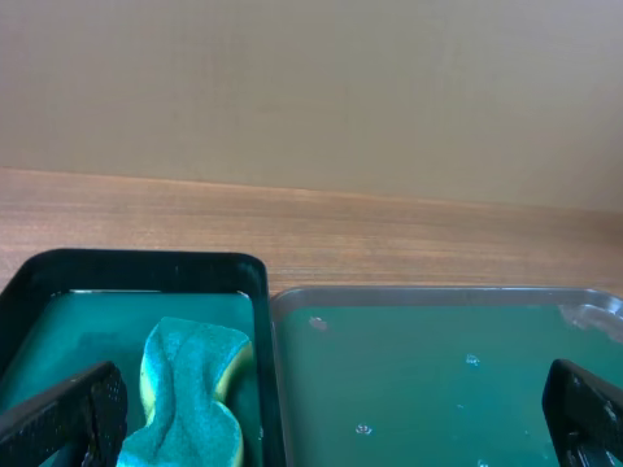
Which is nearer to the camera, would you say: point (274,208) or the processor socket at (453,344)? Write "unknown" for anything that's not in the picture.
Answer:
unknown
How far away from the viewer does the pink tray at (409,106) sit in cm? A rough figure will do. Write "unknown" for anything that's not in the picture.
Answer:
unknown
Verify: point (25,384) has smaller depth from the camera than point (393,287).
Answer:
Yes.
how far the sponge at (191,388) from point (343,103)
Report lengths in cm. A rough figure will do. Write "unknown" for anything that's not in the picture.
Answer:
43 cm.
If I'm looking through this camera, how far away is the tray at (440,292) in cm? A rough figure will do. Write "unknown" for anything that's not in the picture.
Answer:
42 cm.
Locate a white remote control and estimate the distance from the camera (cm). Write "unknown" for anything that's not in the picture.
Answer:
unknown
